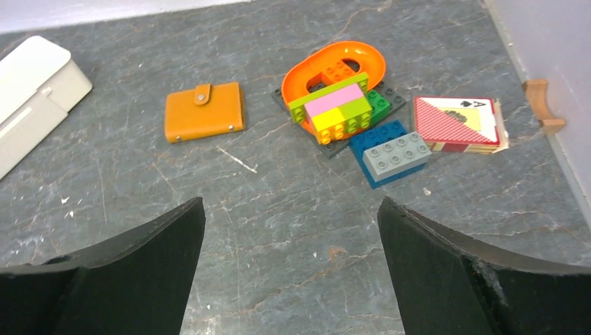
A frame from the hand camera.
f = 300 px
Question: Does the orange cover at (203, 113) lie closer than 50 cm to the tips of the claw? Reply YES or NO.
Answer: YES

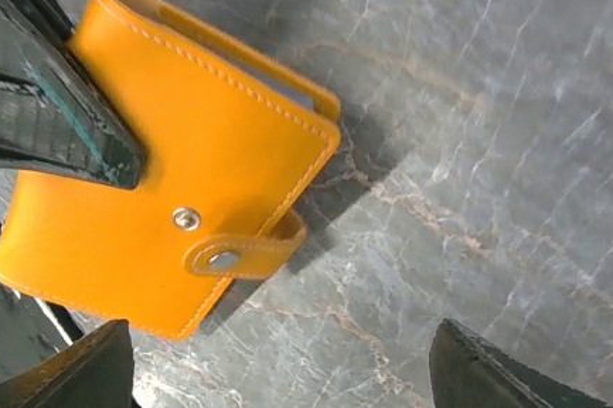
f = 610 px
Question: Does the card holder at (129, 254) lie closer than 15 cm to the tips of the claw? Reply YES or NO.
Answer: YES

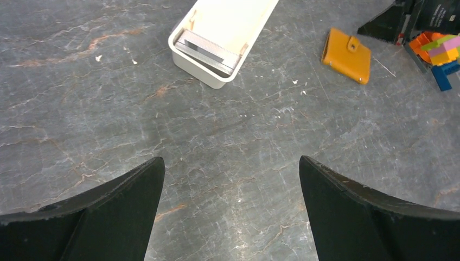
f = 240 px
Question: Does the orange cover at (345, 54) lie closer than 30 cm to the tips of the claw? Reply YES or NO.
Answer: NO

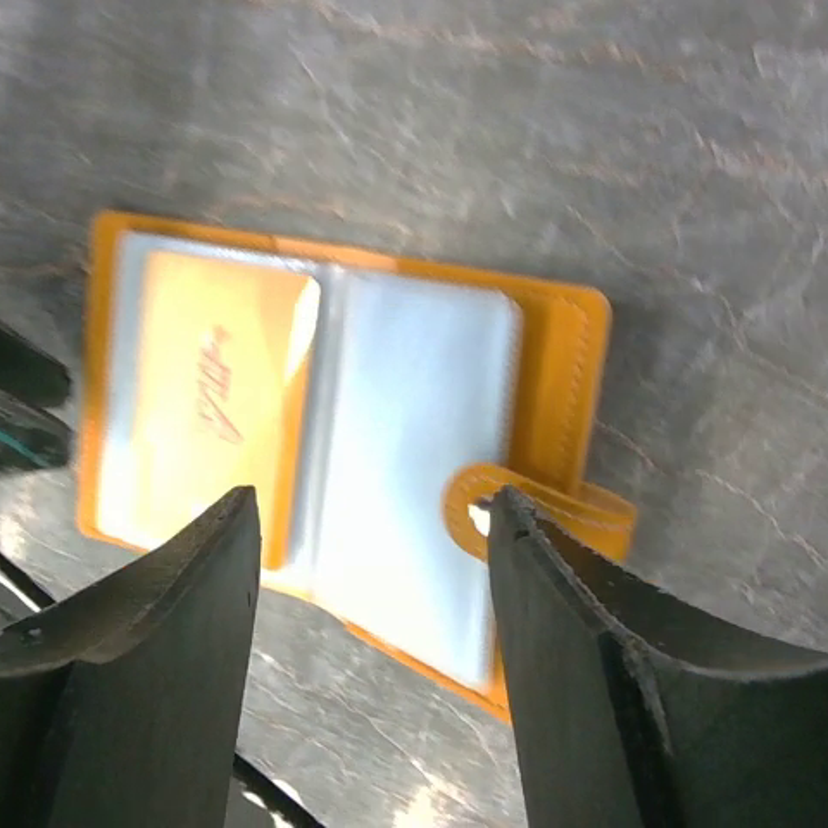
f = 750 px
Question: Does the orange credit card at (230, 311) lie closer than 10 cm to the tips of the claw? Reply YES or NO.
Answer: YES

